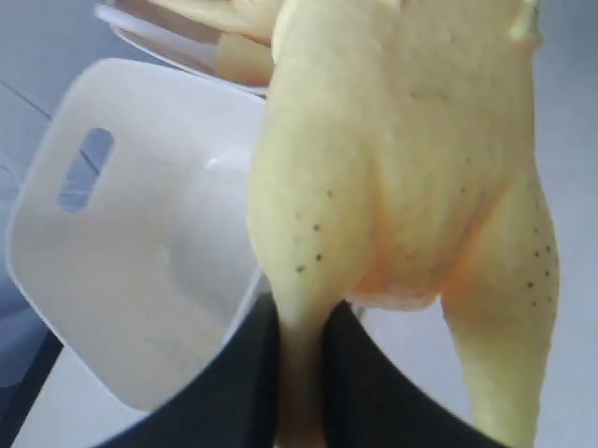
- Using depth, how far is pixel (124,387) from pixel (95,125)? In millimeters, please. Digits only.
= 221
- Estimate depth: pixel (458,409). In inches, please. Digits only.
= 11.3
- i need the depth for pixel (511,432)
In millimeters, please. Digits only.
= 120
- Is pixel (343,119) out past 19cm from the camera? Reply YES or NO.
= NO.
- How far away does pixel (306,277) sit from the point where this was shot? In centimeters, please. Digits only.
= 10.1
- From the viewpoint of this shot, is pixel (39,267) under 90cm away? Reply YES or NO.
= YES.
